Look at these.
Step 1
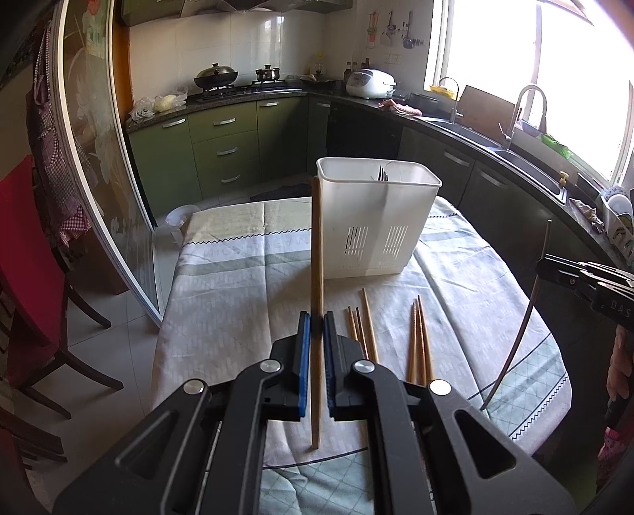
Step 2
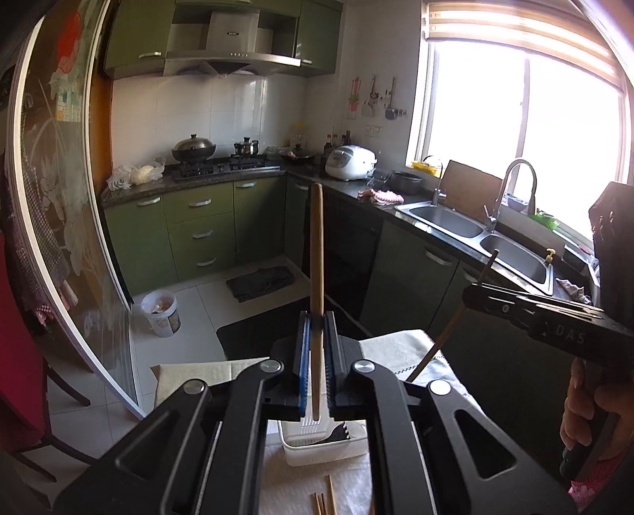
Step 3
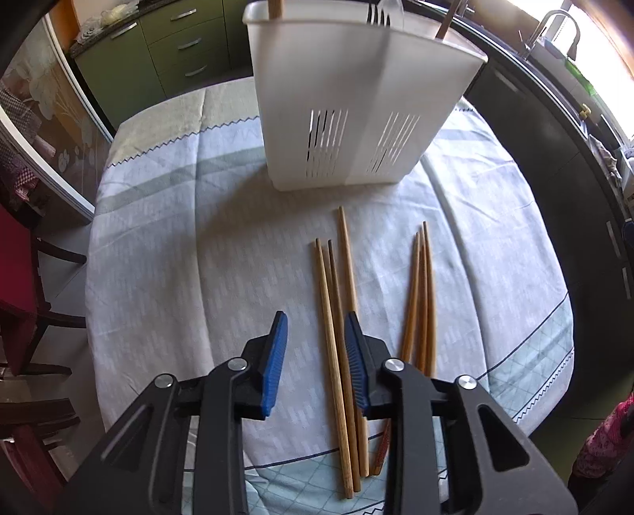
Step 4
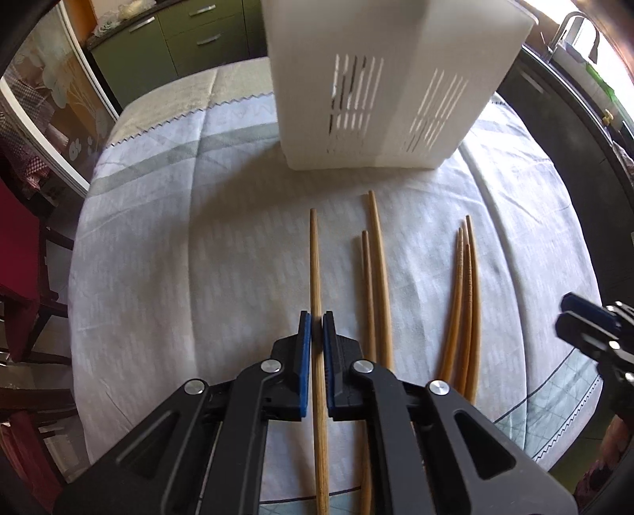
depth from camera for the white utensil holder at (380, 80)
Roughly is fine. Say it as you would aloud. four inches
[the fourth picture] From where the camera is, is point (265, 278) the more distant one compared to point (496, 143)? no
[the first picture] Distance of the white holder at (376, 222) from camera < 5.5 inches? no
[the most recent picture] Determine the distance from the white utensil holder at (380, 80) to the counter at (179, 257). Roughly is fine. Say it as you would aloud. seven inches
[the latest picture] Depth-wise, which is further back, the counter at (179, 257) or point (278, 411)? the counter at (179, 257)
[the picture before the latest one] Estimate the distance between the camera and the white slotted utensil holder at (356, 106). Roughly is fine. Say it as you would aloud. five inches
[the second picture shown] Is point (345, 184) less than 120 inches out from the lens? yes
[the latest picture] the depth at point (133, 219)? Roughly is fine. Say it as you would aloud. six inches
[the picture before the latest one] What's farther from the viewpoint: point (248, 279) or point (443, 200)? point (443, 200)
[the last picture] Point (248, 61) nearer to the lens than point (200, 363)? no
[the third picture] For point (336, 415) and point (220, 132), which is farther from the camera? point (220, 132)
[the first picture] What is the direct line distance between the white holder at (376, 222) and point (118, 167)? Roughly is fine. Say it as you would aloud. fifty-two inches
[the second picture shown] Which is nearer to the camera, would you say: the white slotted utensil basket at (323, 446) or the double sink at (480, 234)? the white slotted utensil basket
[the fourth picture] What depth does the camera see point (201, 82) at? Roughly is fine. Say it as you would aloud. nine inches
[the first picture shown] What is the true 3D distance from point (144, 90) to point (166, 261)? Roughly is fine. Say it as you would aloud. fifty-four inches
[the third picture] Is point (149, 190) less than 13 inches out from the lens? yes
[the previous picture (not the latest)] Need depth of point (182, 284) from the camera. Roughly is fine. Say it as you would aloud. seven inches
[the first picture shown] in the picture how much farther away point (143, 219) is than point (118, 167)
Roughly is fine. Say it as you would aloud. fifteen inches
